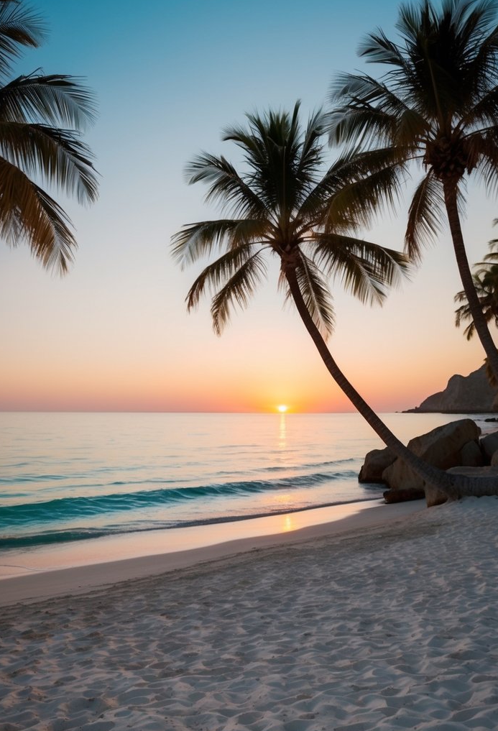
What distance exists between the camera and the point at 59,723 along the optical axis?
11.7ft

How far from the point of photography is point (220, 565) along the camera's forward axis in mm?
8939

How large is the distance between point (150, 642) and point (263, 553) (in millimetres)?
4705

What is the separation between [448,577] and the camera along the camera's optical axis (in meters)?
6.62

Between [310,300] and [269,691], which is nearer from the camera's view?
[269,691]

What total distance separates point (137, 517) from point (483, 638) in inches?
563

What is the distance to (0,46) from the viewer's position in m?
8.37

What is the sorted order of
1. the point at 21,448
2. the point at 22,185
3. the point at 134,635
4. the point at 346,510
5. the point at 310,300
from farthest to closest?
1. the point at 21,448
2. the point at 346,510
3. the point at 310,300
4. the point at 22,185
5. the point at 134,635

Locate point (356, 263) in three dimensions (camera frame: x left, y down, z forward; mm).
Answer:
(-2598, -2473, 13096)

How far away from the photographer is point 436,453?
18708 mm

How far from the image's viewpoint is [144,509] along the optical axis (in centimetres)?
1924

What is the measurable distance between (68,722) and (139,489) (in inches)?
802

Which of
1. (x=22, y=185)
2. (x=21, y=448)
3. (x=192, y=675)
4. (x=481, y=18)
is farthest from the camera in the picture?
(x=21, y=448)

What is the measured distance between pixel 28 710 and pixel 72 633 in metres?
1.88

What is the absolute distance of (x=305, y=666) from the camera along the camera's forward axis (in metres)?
4.35

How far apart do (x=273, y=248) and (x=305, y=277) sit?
5.94ft

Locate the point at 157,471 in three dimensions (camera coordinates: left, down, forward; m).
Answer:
(5.08, 5.84, 30.16)

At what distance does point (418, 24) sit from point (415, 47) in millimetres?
525

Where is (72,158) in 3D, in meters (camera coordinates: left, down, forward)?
(3.07, -3.59, 9.18)

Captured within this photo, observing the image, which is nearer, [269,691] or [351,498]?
[269,691]

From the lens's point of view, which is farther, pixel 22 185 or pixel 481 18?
pixel 481 18

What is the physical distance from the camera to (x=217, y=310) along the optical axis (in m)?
13.9

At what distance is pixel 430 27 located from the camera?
1126 cm
